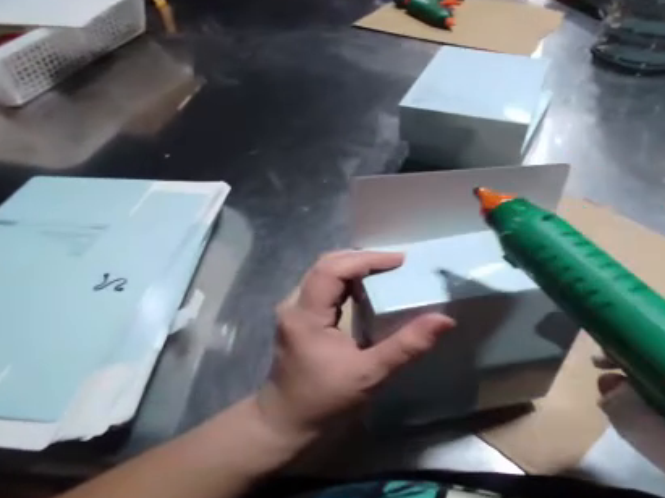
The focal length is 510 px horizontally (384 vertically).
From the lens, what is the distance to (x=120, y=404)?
42.1 centimetres

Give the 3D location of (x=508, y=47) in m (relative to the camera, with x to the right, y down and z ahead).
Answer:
(0.308, -0.472, 0.817)

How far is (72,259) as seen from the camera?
1.642 ft

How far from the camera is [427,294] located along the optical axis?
27.5 cm

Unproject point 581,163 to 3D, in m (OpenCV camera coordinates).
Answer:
(0.321, -0.144, 0.606)

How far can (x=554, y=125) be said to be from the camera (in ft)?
2.169

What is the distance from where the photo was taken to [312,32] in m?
0.899

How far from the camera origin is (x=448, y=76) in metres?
0.538

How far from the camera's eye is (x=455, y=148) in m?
0.543

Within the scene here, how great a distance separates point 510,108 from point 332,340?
386mm

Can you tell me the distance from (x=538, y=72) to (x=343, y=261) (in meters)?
0.442

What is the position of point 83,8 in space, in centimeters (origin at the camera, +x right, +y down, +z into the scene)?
(-36.7, -48.3, 79.8)

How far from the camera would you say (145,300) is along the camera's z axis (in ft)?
1.531

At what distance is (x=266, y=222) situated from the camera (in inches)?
25.12
